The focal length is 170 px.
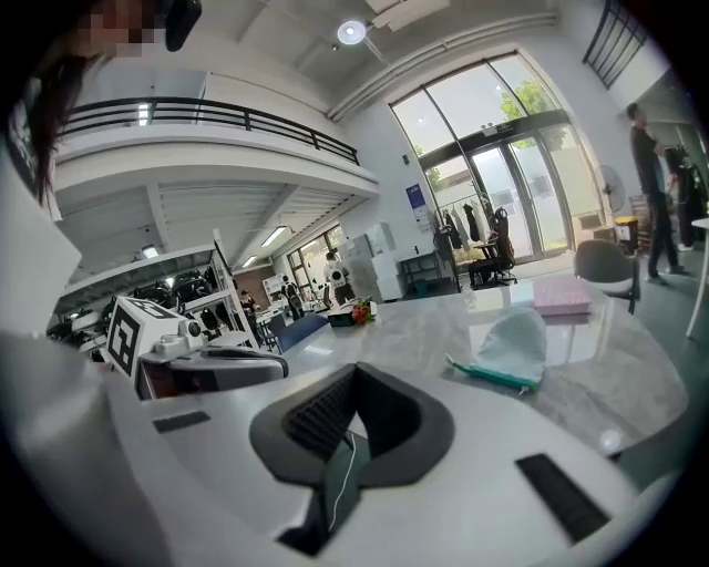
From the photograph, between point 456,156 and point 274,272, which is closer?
point 456,156

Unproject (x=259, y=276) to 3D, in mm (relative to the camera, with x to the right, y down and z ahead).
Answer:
(-3004, -68, 4841)

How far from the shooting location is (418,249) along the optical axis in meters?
3.328

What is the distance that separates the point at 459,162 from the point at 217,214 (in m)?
4.604

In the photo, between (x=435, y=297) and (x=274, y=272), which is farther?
(x=274, y=272)

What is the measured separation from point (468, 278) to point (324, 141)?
3951 mm

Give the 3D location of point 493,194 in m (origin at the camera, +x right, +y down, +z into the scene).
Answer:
(2.639, -1.608, 2.446)

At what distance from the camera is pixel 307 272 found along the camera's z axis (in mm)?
4891

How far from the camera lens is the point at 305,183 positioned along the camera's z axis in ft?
7.410

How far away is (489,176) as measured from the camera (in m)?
2.393

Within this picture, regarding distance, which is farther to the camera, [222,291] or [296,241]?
[296,241]

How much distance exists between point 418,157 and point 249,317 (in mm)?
4710

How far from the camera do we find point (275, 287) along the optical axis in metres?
4.582

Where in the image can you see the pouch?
(516,344)

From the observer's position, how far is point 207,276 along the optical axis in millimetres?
1477

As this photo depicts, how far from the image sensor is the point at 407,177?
306.6cm

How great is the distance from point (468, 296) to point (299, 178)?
244.1 centimetres

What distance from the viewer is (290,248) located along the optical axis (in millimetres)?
4867
